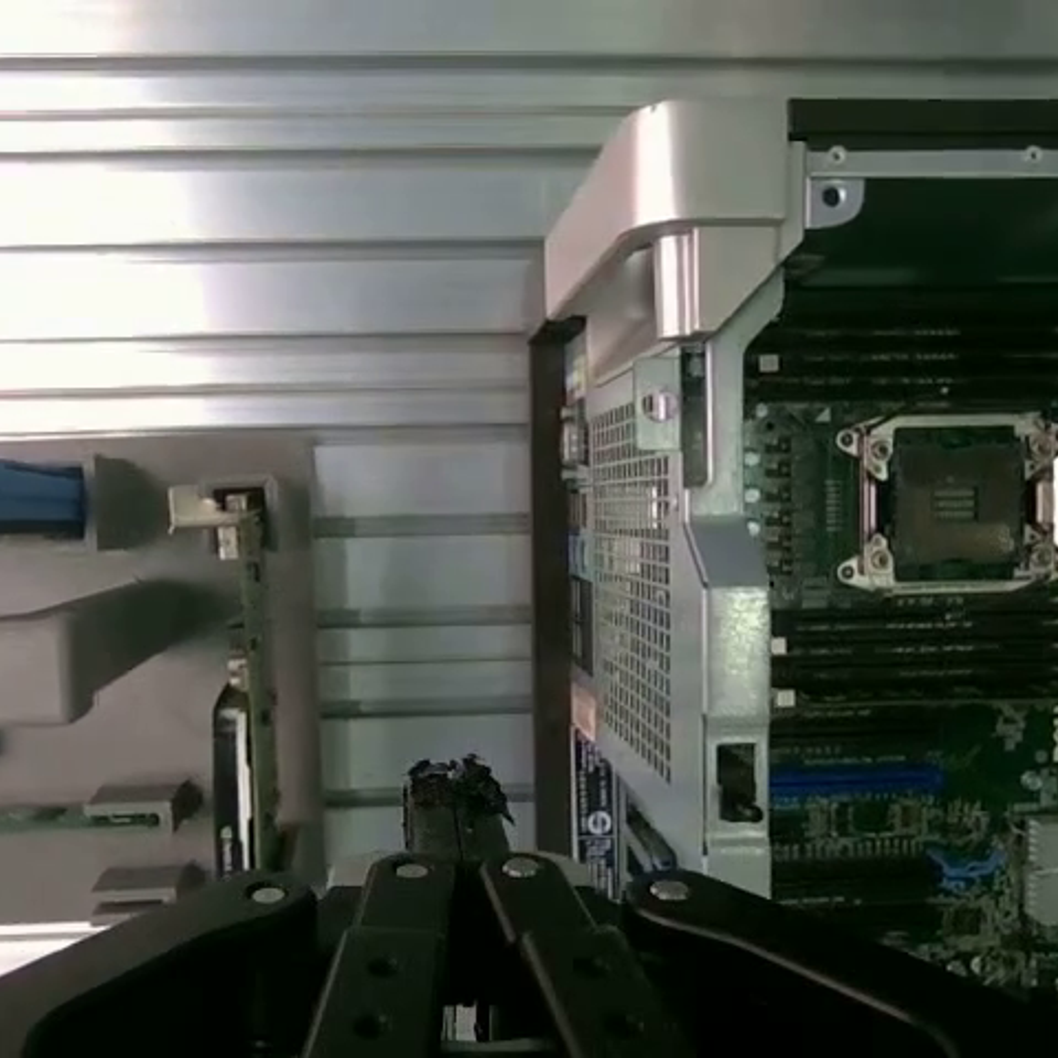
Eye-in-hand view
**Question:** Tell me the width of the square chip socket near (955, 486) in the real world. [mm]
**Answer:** Approx. 83 millimetres

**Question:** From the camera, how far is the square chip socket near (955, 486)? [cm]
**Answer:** Approx. 36.4 centimetres

